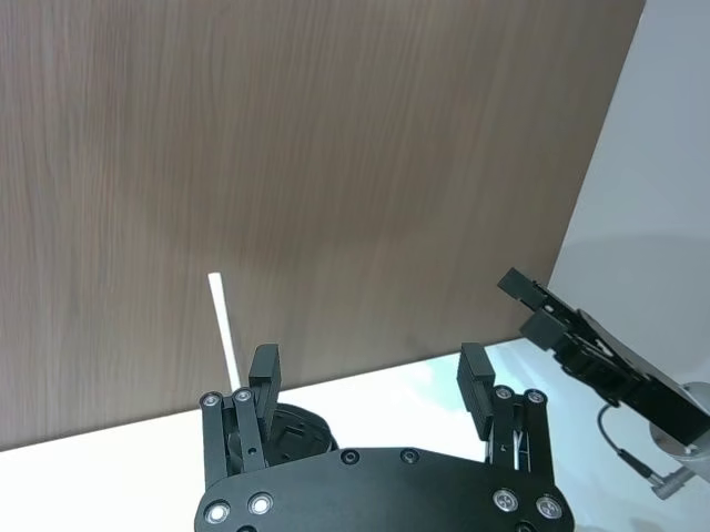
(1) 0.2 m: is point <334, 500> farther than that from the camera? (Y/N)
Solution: N
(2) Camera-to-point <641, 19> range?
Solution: 0.515 m
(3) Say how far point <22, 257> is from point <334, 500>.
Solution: 0.330 m
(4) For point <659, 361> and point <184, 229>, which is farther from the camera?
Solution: point <659, 361>
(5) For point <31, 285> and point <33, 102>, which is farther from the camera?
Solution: point <31, 285>
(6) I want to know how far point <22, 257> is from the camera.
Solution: 0.315 m
